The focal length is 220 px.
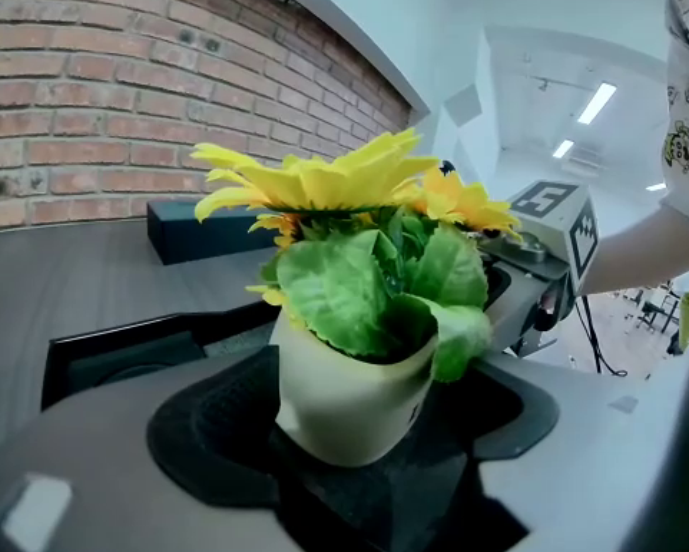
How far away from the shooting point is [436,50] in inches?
27.66

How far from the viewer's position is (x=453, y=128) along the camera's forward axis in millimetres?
1071

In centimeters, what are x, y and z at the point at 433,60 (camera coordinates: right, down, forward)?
(44.2, -108.6, 72.2)

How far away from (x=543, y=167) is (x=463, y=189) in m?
6.13

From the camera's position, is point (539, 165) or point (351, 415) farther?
point (539, 165)

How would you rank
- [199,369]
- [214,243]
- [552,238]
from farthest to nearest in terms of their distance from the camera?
[214,243]
[552,238]
[199,369]

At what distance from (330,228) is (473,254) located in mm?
61

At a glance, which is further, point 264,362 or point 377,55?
point 377,55

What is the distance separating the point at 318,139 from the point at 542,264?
75.7 cm

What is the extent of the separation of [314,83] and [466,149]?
1.74 m

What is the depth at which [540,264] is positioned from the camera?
0.427 ft

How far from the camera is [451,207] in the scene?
3.43 inches

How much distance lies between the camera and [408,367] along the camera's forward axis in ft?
0.24

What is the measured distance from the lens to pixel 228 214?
32.3cm

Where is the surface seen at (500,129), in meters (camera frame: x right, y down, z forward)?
(3.338, -3.054, 3.283)

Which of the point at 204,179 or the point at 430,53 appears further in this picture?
the point at 430,53

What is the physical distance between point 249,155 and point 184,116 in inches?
8.02

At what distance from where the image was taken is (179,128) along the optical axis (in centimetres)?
36.2

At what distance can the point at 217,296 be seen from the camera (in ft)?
0.80

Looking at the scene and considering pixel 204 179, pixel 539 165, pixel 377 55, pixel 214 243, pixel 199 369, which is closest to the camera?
pixel 199 369

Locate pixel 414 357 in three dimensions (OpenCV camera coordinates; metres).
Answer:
(0.025, 0.030, 0.074)

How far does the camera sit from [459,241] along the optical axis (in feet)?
0.27

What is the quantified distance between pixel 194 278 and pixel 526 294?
1.152 feet
